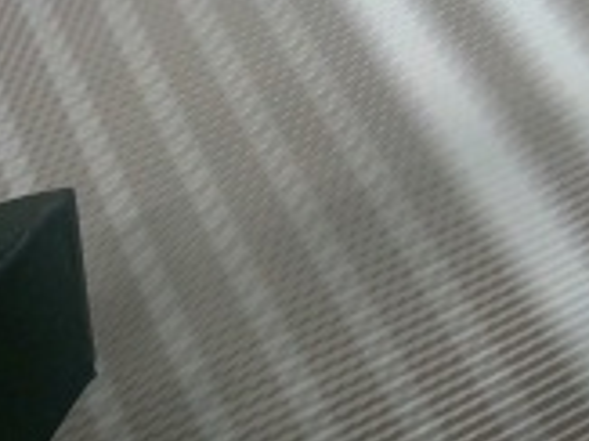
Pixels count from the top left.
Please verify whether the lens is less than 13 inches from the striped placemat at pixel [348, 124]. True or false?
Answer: True
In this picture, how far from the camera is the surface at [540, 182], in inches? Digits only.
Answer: 5.0
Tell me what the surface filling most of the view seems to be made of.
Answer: Woven material, maybe fabric or plastic
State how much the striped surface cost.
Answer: The photo can't show what the striped surface cost.
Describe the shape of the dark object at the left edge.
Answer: Blocky, with angled corners
